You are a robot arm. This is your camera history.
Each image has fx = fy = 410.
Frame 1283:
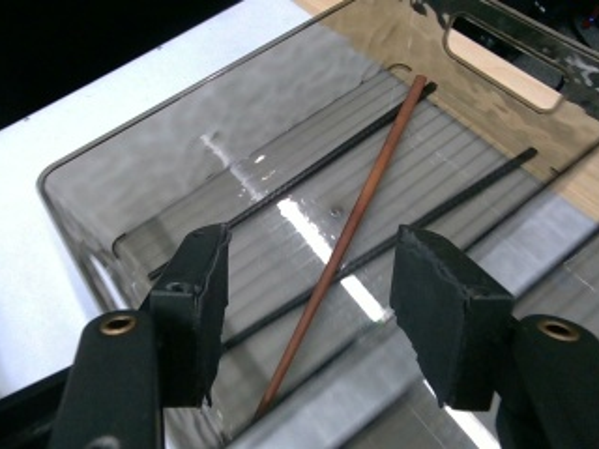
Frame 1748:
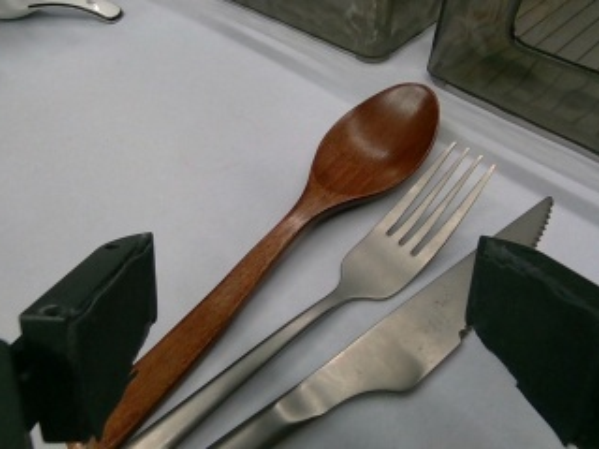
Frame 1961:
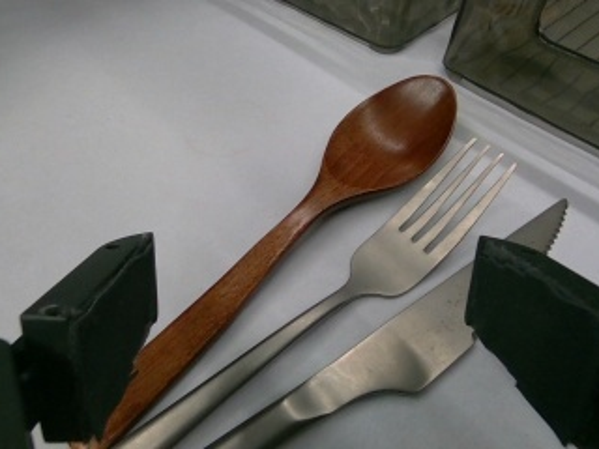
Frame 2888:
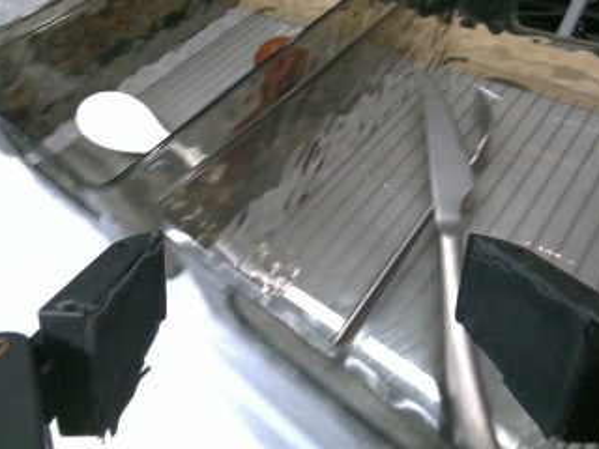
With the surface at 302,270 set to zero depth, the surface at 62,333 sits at -14.9 cm.
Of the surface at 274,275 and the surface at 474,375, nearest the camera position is the surface at 474,375.
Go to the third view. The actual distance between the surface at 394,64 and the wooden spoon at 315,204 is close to 10.6 cm.
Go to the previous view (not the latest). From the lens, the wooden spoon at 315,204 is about 14.5 cm away.
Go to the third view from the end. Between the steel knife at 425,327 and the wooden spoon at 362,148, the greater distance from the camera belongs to the wooden spoon.
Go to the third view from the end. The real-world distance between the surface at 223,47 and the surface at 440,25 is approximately 12.5 cm.
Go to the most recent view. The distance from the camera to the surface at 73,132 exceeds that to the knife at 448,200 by 6.5 cm.
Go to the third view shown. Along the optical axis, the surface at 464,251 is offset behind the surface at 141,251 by 6.4 cm.
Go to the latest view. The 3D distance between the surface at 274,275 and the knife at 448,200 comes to 10.3 cm.
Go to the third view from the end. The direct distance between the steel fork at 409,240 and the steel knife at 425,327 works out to 3.4 cm.
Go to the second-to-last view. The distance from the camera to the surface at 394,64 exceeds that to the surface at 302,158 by 3.5 cm.
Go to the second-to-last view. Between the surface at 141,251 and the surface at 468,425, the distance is 9.7 cm.
